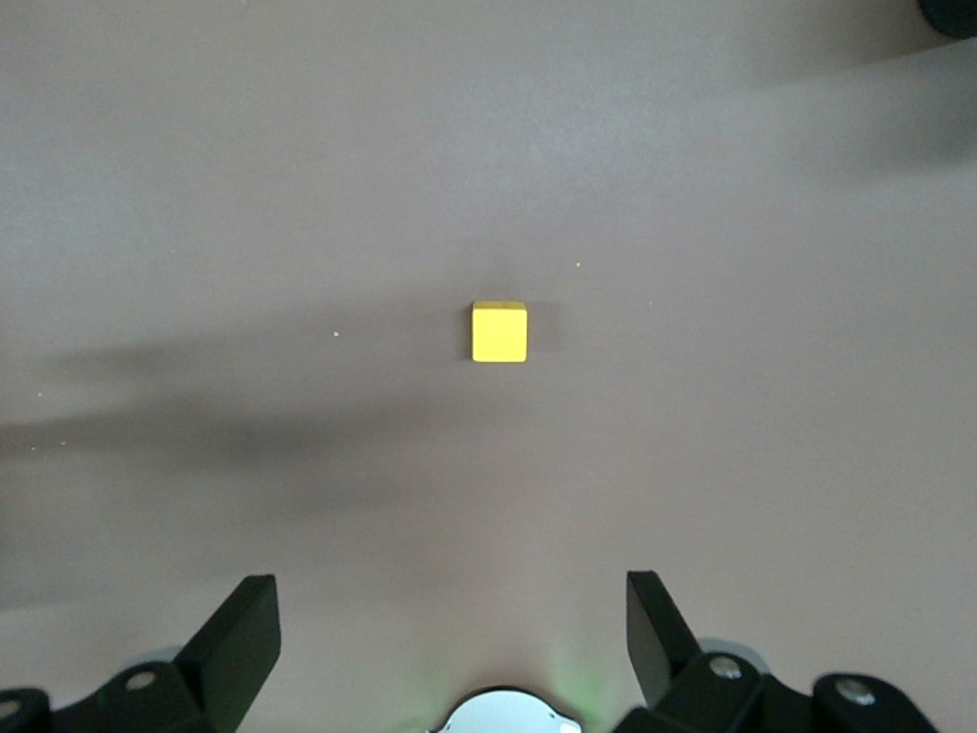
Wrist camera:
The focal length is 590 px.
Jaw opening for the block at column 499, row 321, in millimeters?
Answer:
roughly 50 mm
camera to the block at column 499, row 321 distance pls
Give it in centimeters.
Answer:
It's 53.6 cm away.
